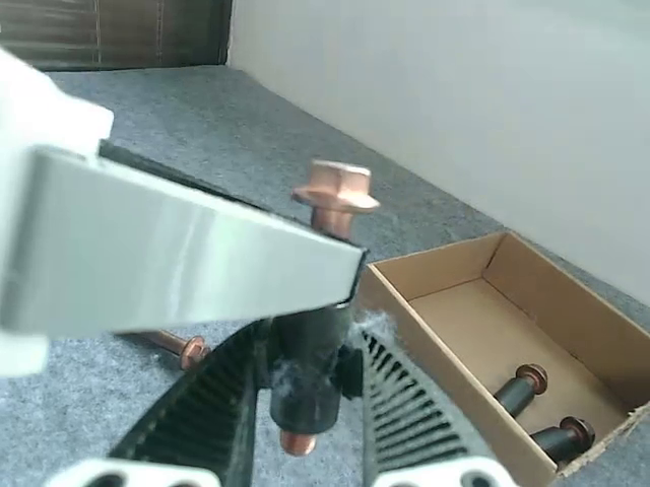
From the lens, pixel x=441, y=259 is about 13.7 inches away.
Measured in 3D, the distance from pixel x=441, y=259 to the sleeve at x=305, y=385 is 10.0 inches.
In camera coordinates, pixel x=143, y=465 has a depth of 2.9 inches.
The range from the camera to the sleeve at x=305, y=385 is 4.4 inches.
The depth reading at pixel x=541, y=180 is 18.2 inches.
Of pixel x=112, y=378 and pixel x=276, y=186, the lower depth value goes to pixel x=112, y=378.
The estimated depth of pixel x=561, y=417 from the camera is 11.8 inches.
